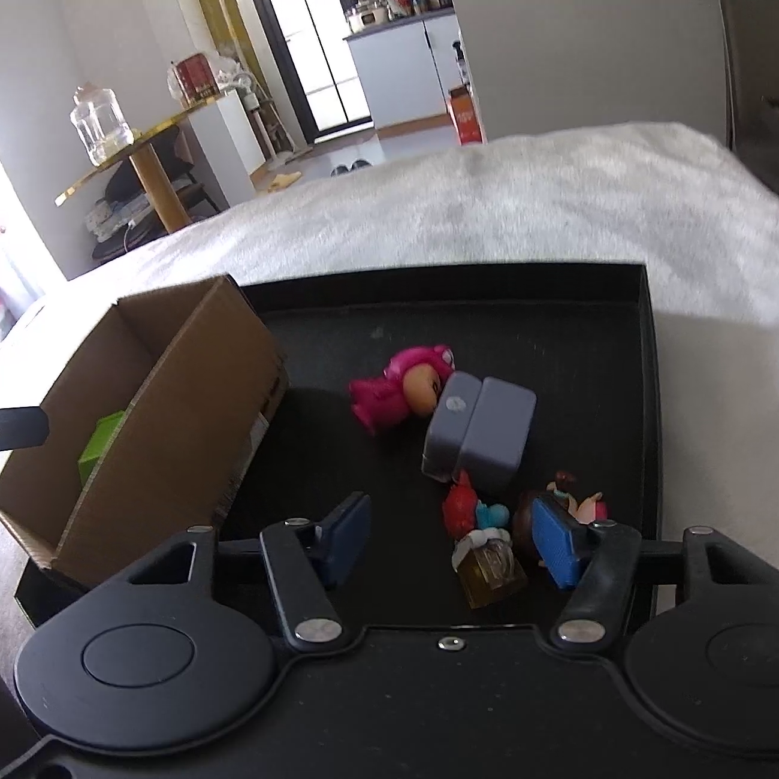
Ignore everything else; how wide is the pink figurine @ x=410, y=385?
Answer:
Just about 34 millimeters.
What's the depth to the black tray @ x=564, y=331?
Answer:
Its depth is about 280 millimeters.
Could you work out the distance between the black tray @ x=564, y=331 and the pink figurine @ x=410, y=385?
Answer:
Roughly 109 millimeters.
